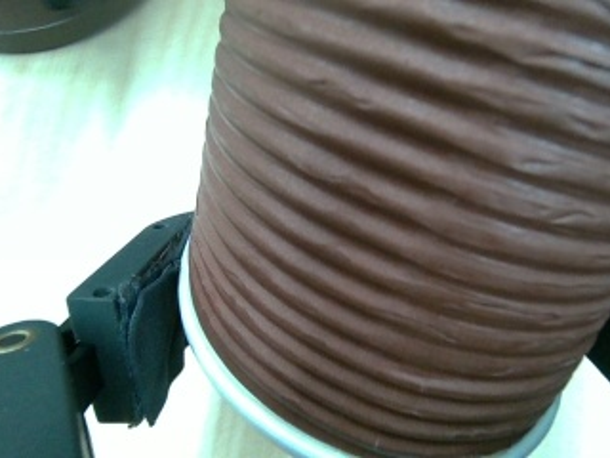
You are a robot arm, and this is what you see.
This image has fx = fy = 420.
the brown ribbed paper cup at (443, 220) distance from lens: 4.6 centimetres
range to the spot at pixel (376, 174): 4.6 centimetres
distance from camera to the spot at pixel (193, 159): 15.7 centimetres
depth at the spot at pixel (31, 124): 15.4 centimetres
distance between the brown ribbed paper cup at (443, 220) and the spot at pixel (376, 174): 0.9 centimetres
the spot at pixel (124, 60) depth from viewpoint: 16.3 centimetres
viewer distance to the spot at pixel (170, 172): 15.5 centimetres
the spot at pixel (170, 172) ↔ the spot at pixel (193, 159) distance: 1.0 centimetres
